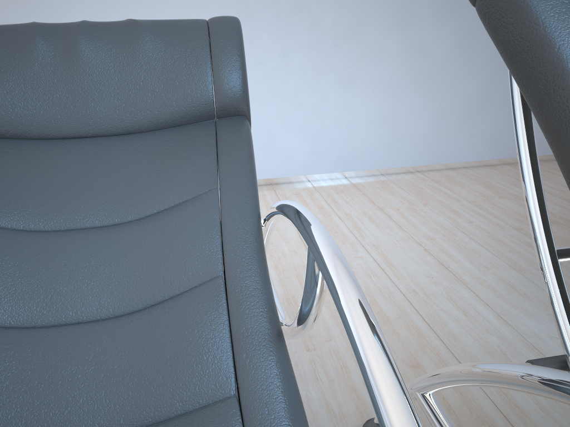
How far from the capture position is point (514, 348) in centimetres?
147

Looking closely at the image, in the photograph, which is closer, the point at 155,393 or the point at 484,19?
the point at 484,19

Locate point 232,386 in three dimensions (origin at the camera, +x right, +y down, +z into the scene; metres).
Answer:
(-0.08, 0.26, 0.74)

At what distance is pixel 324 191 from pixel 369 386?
259cm

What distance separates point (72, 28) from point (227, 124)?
0.42 m

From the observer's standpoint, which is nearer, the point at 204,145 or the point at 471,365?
the point at 471,365

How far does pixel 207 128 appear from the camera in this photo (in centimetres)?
112

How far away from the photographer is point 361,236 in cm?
231

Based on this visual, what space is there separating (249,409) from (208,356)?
11 cm

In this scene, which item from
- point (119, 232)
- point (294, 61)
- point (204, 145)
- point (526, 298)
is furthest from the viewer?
point (294, 61)

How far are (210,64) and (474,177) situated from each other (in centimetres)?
246

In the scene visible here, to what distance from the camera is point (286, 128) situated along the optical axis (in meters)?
3.07

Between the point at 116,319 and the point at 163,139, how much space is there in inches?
17.1

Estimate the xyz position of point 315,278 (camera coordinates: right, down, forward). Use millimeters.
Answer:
(40, 85, 643)

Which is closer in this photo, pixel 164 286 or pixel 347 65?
pixel 164 286

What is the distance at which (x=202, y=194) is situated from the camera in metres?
0.96

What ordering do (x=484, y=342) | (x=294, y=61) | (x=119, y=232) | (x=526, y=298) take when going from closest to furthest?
(x=119, y=232) < (x=484, y=342) < (x=526, y=298) < (x=294, y=61)

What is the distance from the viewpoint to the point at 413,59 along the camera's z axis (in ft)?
10.1

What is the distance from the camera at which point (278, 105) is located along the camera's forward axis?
301 cm

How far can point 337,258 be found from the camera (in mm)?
556

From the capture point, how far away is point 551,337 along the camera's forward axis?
151 cm

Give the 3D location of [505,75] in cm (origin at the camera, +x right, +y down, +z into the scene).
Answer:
(143, -90, 321)

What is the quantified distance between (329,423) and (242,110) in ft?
2.58
